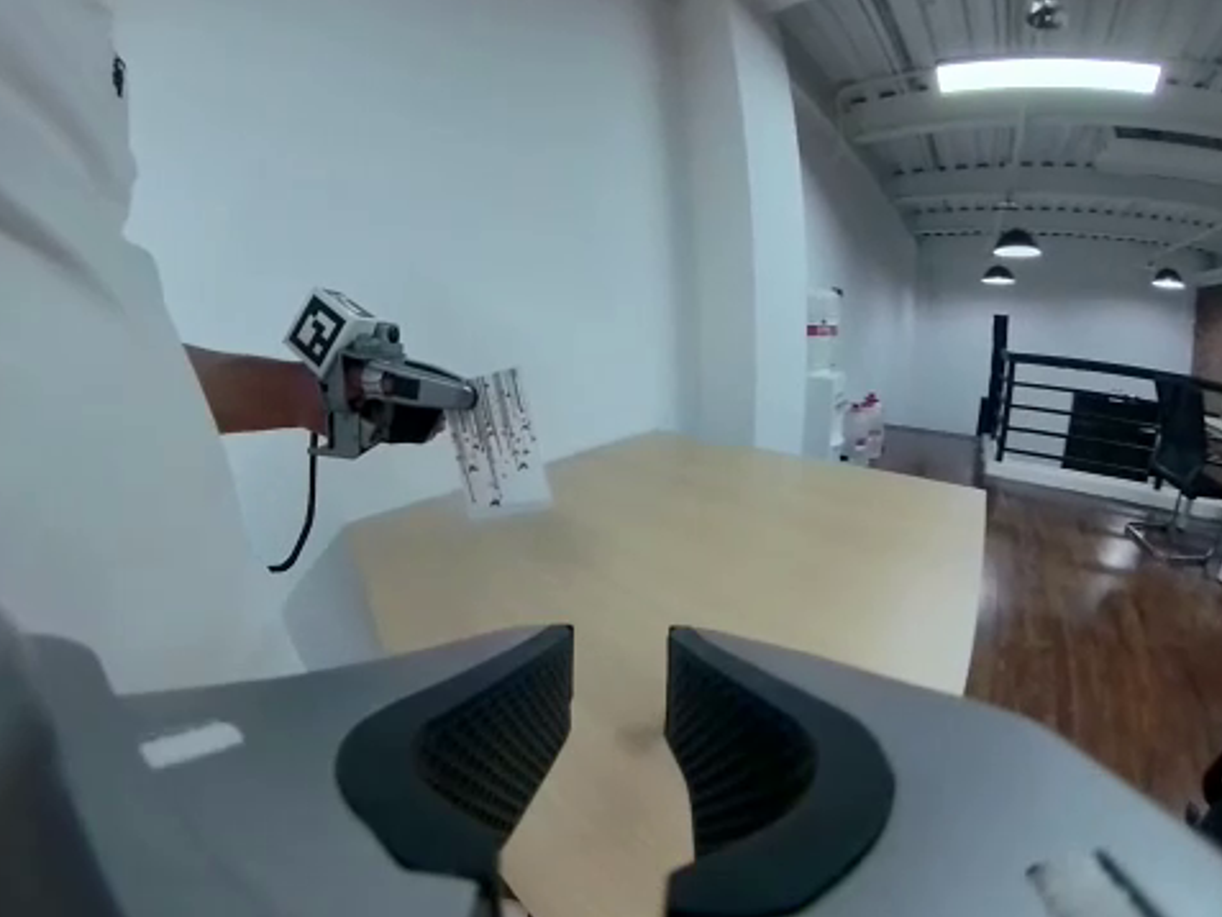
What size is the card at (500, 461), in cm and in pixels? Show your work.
Real size ≈ 12.5 cm
Edges: (481, 381), (512, 510)
Size in the image = √((512 - 481)² + (510 - 381)²) = 133 px
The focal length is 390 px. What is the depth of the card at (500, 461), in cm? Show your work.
Depth = focal length · real size / size in the image = 390 · 12.5 / 133 = 36.7 cm
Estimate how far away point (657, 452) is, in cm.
106.8
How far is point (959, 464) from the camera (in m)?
2.795
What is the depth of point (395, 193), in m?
0.708
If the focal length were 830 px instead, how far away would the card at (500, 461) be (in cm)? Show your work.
Depth = focal length · real size / size in the image = 830 · 12.5 / 133 = 78.0 cm
